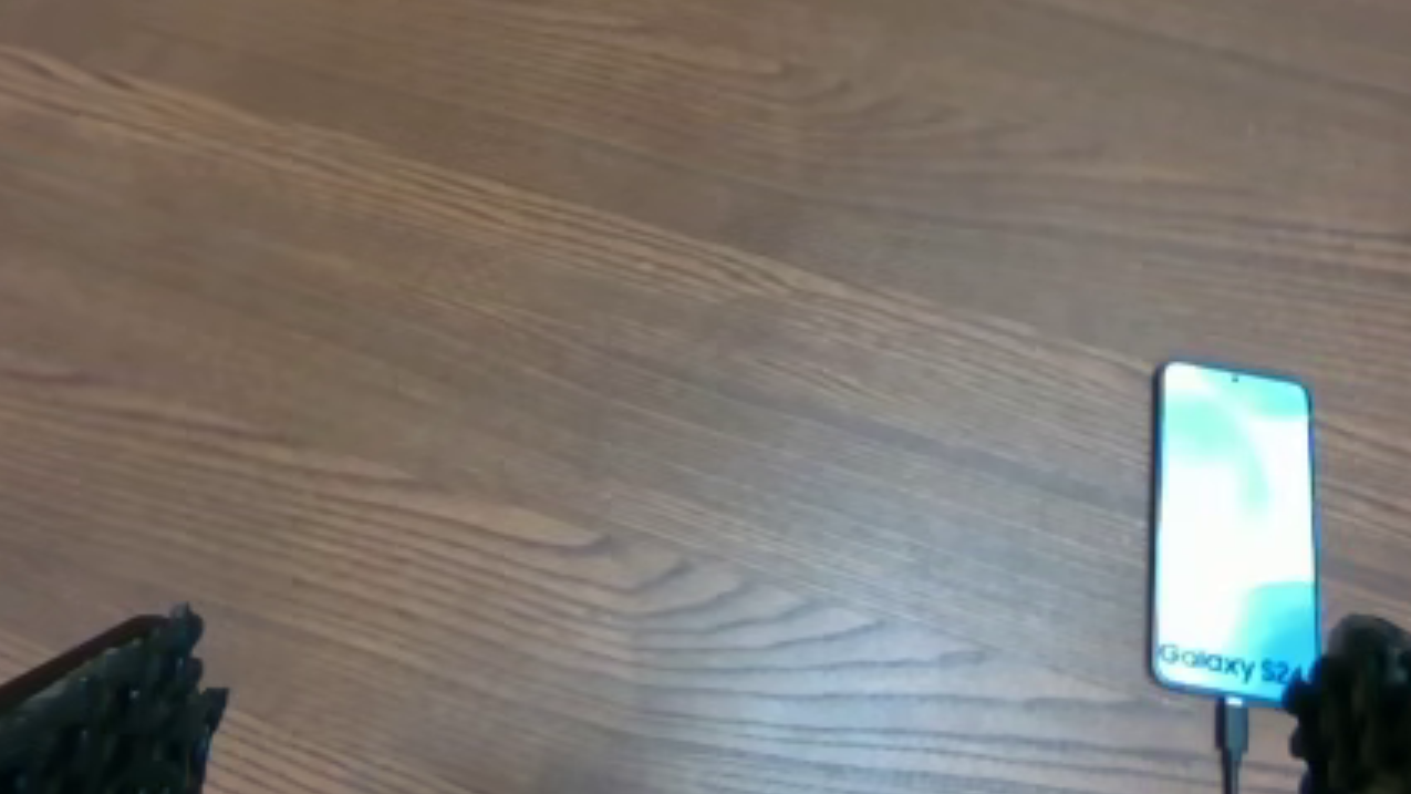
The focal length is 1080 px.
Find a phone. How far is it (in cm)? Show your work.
Location: (1236, 539)
Endpoints: (1235, 370), (1235, 695)
Span in pixels = 695 − 370 = 325 px
Real span ≈ 15.6 cm
Depth = focal length × real span / span in pixels = 1080 × 15.6 / 325 = 51.8 cm
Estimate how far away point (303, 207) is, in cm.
56.9
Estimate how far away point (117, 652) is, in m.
0.080
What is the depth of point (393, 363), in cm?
53.7
